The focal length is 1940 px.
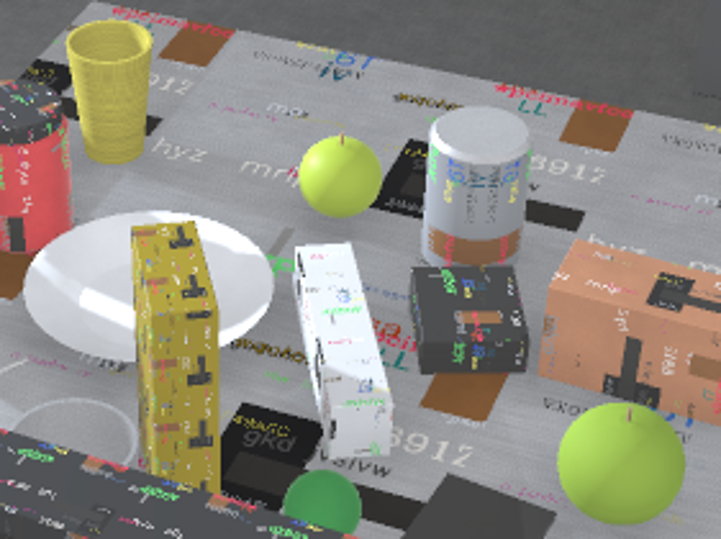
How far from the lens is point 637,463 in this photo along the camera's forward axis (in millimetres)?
1199

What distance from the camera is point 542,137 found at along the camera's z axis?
161.0 centimetres

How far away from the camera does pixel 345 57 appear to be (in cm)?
170.3

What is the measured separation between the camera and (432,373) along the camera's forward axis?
1357mm

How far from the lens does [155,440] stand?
3.853 feet

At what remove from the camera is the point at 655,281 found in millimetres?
1324

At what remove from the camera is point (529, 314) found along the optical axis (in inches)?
55.83

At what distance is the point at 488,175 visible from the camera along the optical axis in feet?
4.556

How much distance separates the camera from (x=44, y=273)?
1407 millimetres
